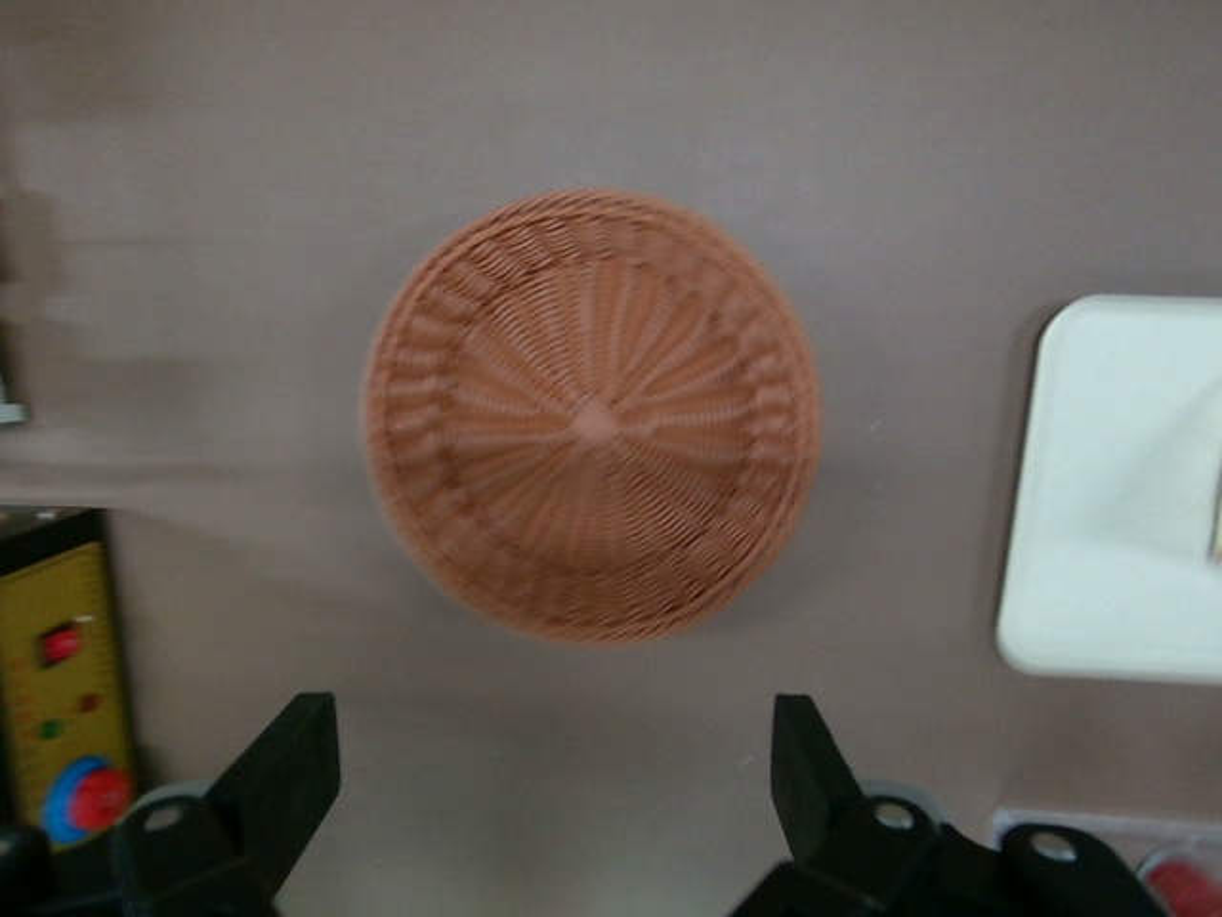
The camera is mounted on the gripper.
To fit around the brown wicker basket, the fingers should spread 291 mm.
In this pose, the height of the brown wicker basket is 57 mm.
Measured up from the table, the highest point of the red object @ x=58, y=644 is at 74 mm.
